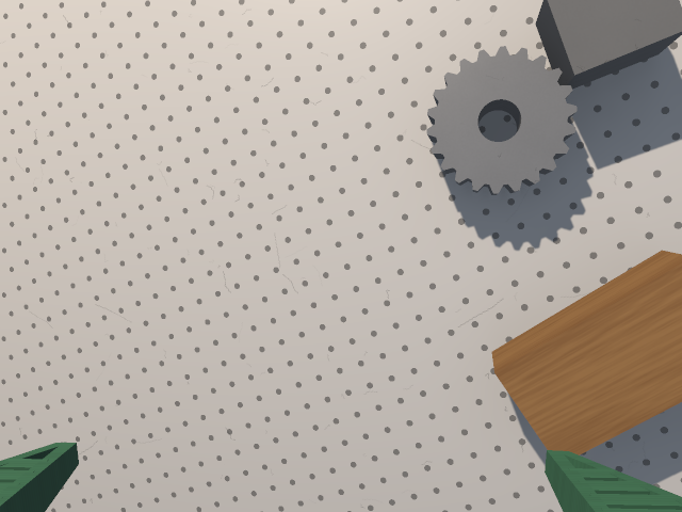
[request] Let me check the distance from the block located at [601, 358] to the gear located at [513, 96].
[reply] Straight line: 0.107 metres.
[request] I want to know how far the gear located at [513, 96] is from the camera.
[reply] 0.211 metres or so.
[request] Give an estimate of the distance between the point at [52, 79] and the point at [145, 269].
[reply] Best guess: 0.115 metres.
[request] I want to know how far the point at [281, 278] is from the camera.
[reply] I'd say 0.267 metres.
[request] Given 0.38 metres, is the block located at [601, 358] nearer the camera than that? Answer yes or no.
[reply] Yes.
